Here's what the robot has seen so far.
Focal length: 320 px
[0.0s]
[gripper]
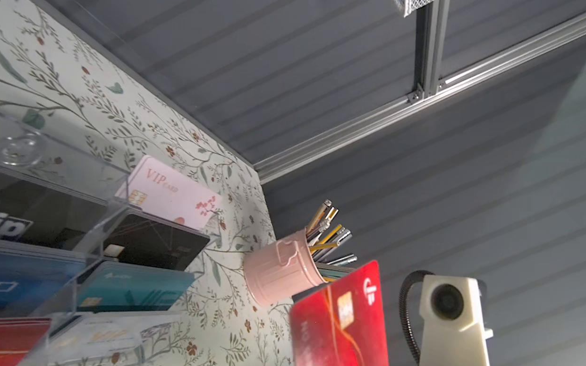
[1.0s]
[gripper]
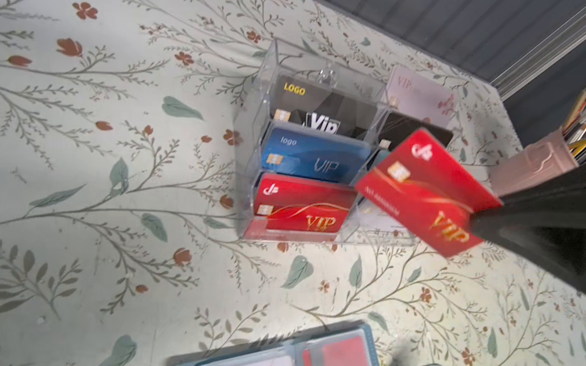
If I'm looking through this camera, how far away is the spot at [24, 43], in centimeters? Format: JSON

{"result_cm": 25.8}

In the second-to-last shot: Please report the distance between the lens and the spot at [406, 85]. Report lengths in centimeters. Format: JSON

{"result_cm": 71.8}

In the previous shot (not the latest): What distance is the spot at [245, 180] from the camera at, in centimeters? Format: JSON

{"result_cm": 69.3}

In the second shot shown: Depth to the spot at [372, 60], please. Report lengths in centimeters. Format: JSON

{"result_cm": 46.9}

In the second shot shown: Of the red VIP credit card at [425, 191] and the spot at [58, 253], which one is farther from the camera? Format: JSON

{"result": "spot at [58, 253]"}

